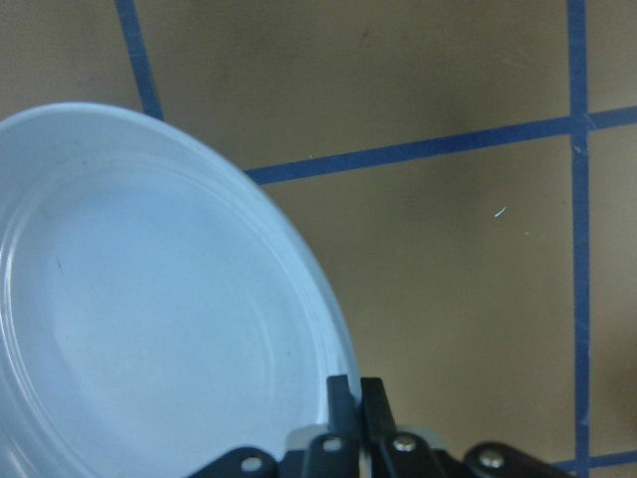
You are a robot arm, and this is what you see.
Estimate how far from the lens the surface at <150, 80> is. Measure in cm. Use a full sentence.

Measured from the camera, the surface at <150, 80> is 25.7 centimeters away.

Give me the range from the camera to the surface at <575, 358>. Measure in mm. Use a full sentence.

The depth of the surface at <575, 358> is 303 millimeters.

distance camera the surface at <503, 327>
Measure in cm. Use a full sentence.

The surface at <503, 327> appears at a camera distance of 29.6 centimeters.

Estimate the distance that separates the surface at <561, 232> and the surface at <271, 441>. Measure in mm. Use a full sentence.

The real-world distance between the surface at <561, 232> and the surface at <271, 441> is approximately 208 millimeters.

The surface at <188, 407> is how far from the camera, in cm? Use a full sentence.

Relative to the camera, the surface at <188, 407> sits at a depth of 19.8 centimeters.

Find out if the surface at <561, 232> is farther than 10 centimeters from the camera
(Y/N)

Y.

